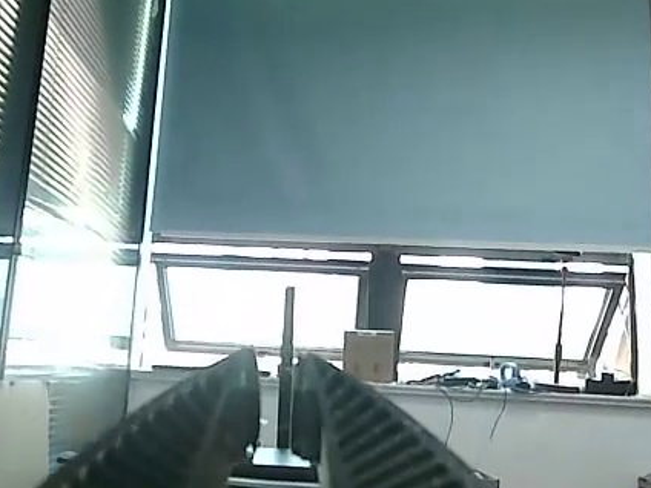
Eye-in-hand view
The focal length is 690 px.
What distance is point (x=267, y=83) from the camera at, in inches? The camera is 83.5 inches from point (x=267, y=83).
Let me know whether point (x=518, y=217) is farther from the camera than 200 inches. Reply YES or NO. NO
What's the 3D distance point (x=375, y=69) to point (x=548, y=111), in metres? 0.526 metres
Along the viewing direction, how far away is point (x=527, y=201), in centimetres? 207.5 centimetres.
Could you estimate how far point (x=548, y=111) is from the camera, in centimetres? 207.2 centimetres or so.
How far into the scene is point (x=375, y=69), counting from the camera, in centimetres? I'd estimate 209.6 centimetres.
